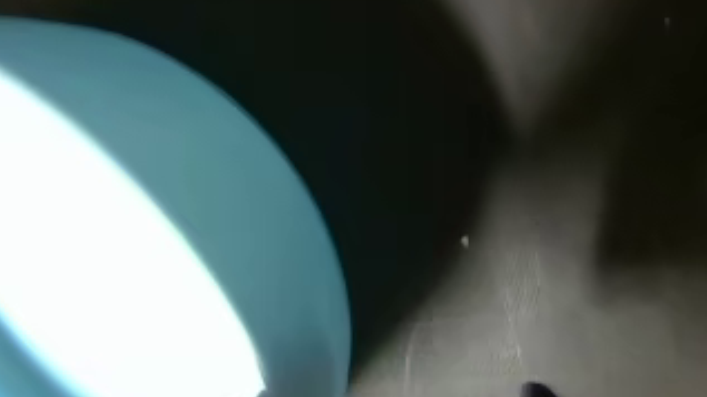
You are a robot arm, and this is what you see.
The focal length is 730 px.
the spot at pixel (54, 172)-the spot at pixel (197, 128) closer to camera: the spot at pixel (197, 128)
3D dist the spot at pixel (197, 128) to the spot at pixel (117, 317): 5.6 cm
range to the spot at pixel (382, 311): 13.0 cm
distance from camera to the spot at pixel (163, 148): 9.4 cm
viewer distance to the spot at pixel (181, 123): 10.3 cm
